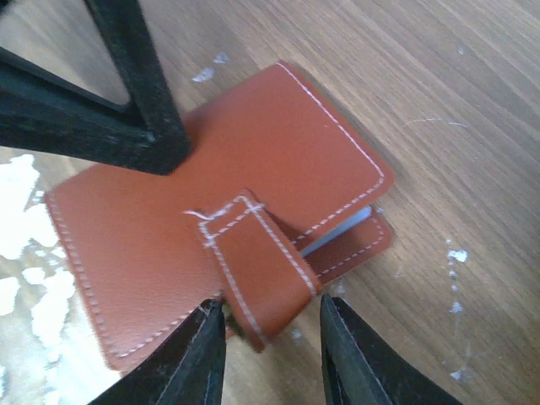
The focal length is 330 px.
closest to lens, pixel (x=8, y=177) or pixel (x=408, y=381):
Pixel (x=408, y=381).
pixel (x=107, y=348) distance to camera:
0.095 m.
camera range to pixel (x=396, y=142):
0.131 m.
real distance pixel (x=269, y=193) to pixel (x=408, y=381):
0.068 m.
